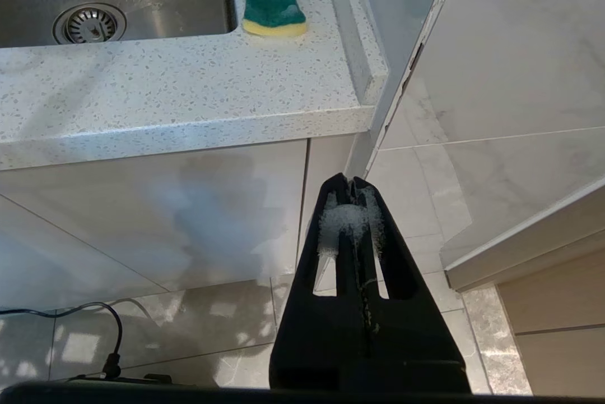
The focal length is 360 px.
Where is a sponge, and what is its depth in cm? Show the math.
Location: (274, 18)
Opposite edges: (243, 18), (305, 18)
Apparent size = 305 - 243 = 62 px
Real size: about 5.4 cm
Distance from the camera = focal length * real size / apparent size = 360 * 5.4 / 62 = 31.4 cm
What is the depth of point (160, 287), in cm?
86.7
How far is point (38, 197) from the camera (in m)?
0.375
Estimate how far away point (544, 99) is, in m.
0.301
